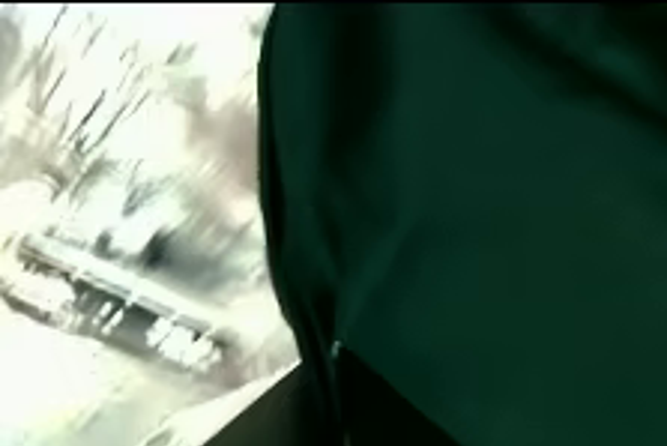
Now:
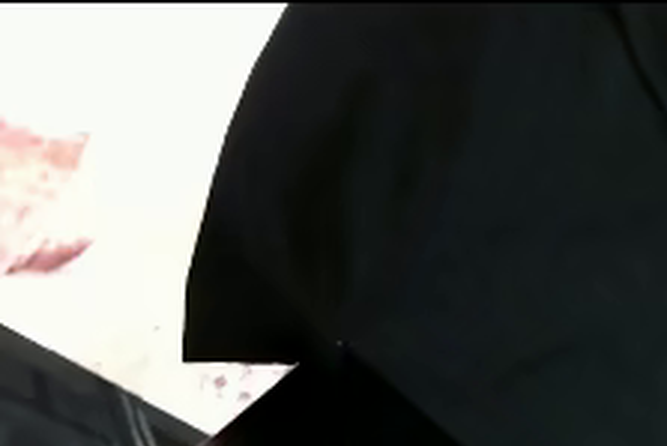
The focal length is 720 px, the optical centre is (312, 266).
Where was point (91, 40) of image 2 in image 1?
out of view
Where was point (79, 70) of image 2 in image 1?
out of view
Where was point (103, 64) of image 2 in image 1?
out of view
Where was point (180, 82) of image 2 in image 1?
out of view
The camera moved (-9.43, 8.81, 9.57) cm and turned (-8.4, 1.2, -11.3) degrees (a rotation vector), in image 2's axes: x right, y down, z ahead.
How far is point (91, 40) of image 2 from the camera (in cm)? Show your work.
Match in image 1: out of view, so can't triangulate
Estimated depth ≈ 14.9 cm
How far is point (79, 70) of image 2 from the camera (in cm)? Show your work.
Match in image 1: out of view, so can't triangulate
Estimated depth ≈ 15.0 cm
